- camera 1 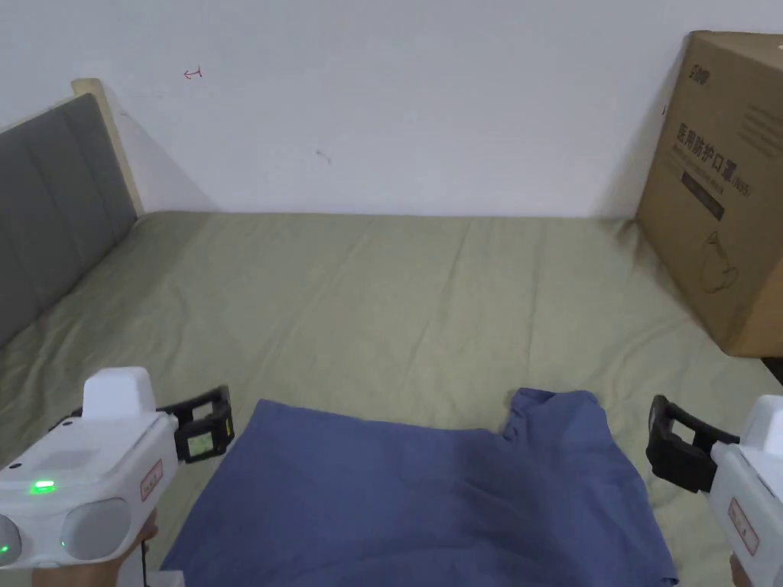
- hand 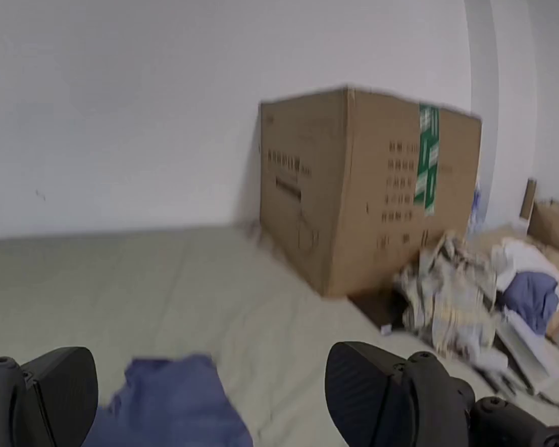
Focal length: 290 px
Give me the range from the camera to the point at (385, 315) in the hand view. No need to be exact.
658 mm.
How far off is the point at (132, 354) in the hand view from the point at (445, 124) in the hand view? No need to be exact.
920 mm.
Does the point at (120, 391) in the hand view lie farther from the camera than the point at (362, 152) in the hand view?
No.
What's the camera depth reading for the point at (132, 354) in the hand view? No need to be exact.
454 mm.
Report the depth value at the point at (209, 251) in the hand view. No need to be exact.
924 mm.
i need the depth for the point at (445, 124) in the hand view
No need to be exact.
686 mm.
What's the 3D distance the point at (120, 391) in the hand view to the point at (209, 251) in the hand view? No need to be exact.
602 mm.
